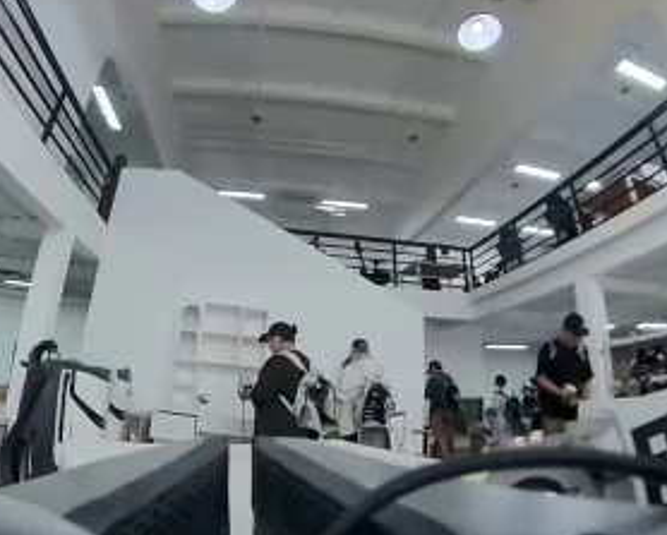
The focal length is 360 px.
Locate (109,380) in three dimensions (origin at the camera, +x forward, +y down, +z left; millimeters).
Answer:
(2543, 972, 1809)

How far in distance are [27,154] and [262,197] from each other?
7084mm

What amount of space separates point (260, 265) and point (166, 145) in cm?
376.8

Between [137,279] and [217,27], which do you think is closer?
[137,279]

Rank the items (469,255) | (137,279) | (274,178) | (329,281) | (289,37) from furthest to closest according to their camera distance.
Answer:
(274,178), (469,255), (289,37), (329,281), (137,279)

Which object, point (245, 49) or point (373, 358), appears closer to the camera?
point (373, 358)

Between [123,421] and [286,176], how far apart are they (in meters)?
6.835

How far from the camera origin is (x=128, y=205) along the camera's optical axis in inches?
159.59

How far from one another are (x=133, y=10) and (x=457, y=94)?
18.841 feet

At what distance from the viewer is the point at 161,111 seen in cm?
557.8

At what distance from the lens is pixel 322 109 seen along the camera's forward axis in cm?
666.2

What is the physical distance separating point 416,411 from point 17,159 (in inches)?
189.61

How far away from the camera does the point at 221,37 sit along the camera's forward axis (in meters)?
5.135

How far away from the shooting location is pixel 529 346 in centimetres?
778.2

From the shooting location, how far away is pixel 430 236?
34.197 feet

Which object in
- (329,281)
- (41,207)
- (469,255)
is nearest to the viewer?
(41,207)

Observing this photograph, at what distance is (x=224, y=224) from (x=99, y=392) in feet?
8.095

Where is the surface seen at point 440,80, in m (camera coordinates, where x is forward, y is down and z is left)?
(6.297, -3.353, -2.062)

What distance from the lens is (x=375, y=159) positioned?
26.740 feet

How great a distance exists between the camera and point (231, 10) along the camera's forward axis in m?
4.699

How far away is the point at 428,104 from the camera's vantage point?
683.4cm

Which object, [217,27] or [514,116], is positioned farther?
[514,116]

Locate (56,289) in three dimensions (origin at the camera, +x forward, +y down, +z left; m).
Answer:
(2.799, 0.231, 2.616)
